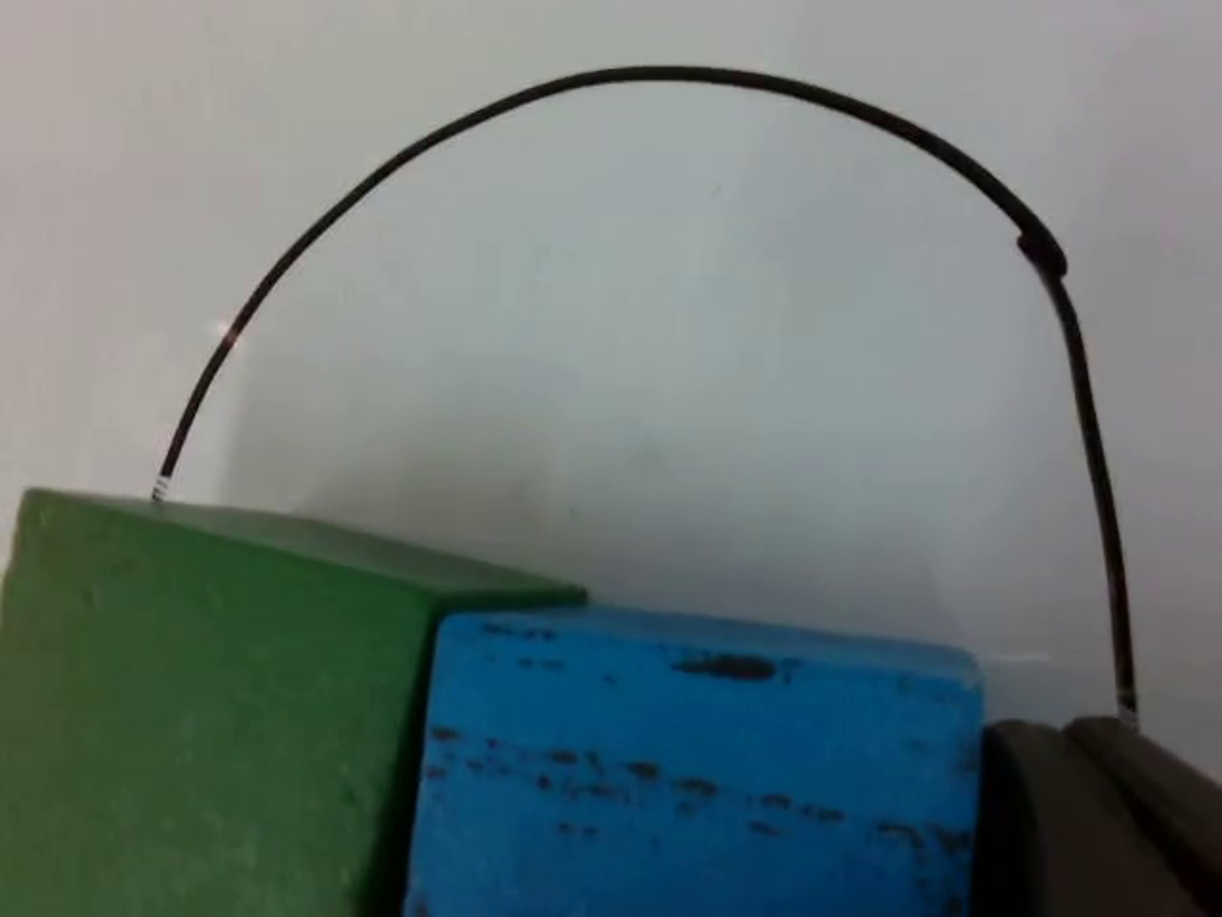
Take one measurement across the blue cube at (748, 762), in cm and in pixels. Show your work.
True span ≈ 5.4 cm
Edge pixels: (421, 762), (980, 762)
Apparent span = 980 − 421 = 559 px
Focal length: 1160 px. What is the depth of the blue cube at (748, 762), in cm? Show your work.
Distance from the camera = focal length × true span ÷ apparent span = 1160 × 5.4 ÷ 559 = 11.2 cm
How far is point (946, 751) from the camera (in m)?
0.106
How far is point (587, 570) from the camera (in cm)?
17.2
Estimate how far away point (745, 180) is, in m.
0.174
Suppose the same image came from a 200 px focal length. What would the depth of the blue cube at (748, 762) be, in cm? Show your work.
Distance from the camera = focal length × true span ÷ apparent span = 200 × 5.4 ÷ 559 = 1.9 cm
